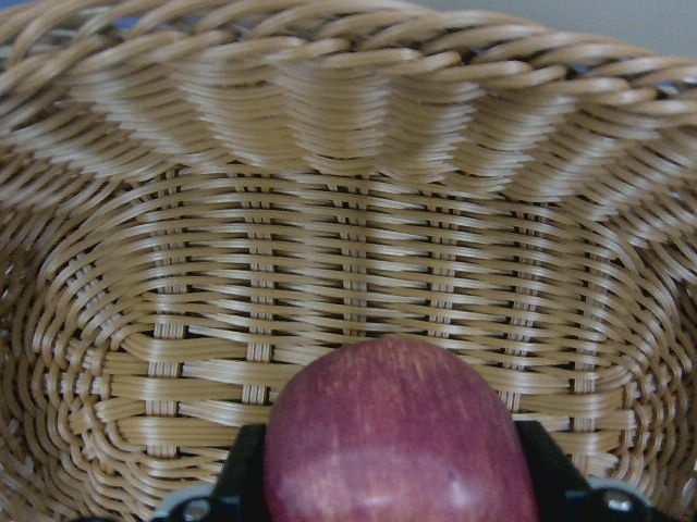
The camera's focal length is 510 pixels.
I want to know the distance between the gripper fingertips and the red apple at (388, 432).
The Euclidean distance from the gripper fingertips to the red apple at (388, 432) is 1.6 in.

